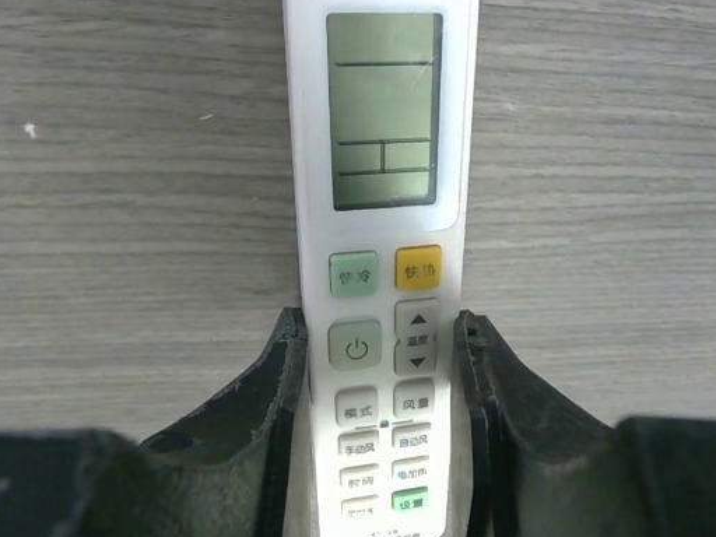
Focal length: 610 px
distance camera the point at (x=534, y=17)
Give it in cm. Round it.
14 cm
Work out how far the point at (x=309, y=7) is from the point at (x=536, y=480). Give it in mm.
85 mm
